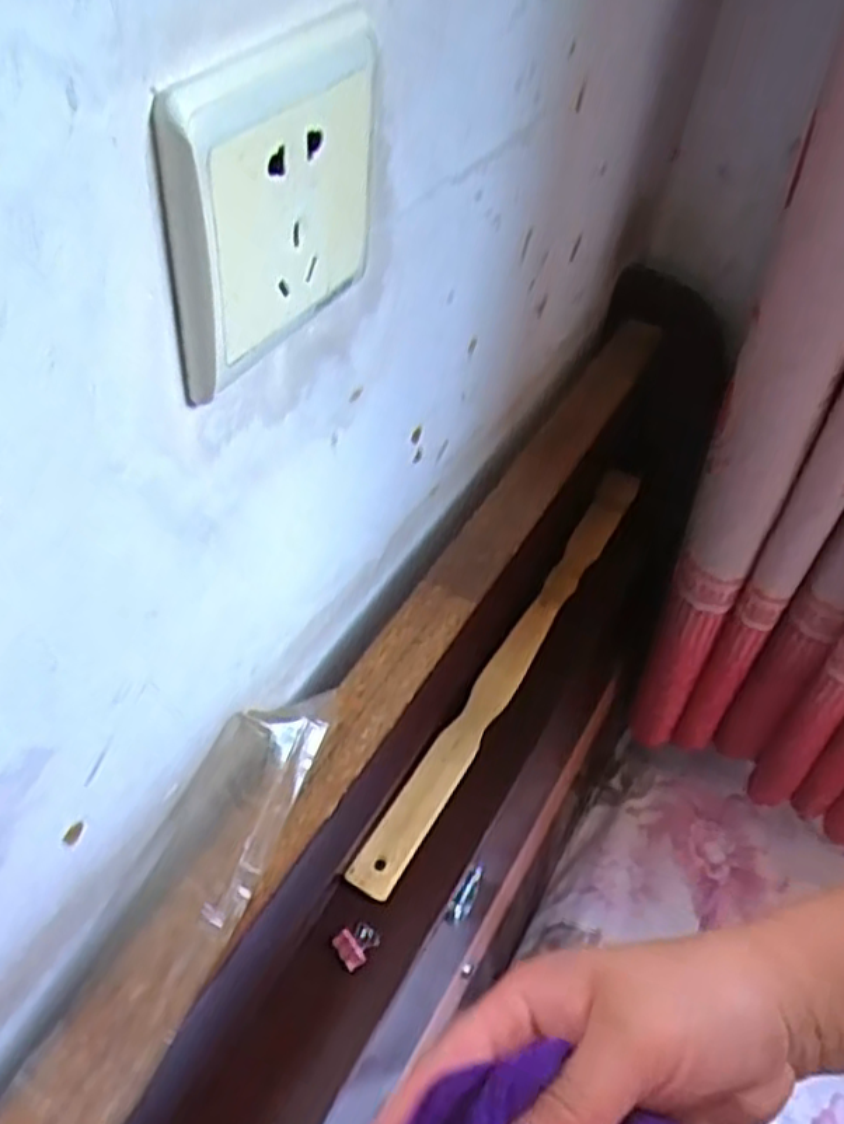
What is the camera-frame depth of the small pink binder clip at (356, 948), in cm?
51.4
